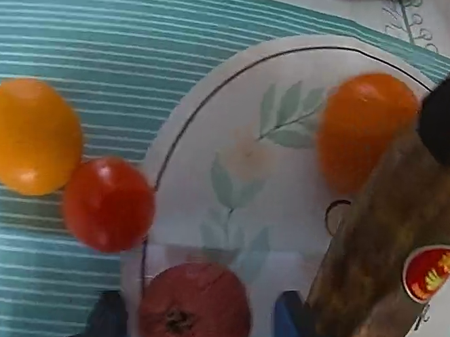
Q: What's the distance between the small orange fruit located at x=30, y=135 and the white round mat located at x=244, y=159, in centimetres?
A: About 7.7 cm
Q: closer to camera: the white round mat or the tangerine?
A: The tangerine
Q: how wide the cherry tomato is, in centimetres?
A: About 2.7 cm
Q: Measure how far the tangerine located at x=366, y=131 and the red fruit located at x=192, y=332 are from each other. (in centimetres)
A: About 8.3 cm
